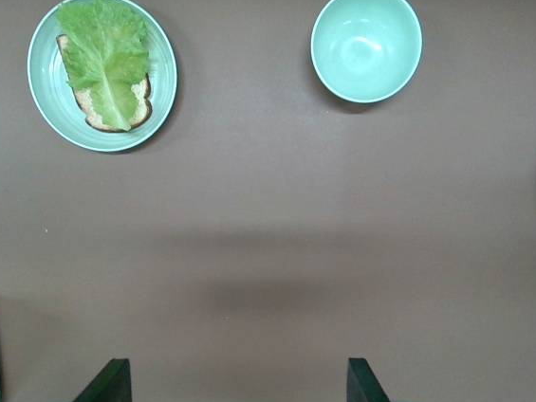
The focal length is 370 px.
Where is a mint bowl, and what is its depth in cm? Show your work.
Pixel: (366, 38)
Edges: (310, 49), (421, 49)
Size in pixels = 421 - 310 = 111 px
Physical size ≈ 13.4 cm
Distance from the camera = focal length · physical size / size in pixels = 370 · 13.4 / 111 = 44.7 cm
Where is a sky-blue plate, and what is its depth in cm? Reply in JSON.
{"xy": [54, 98], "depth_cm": 49.7}
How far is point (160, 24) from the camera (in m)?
0.489
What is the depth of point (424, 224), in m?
0.525
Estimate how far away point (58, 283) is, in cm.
55.4
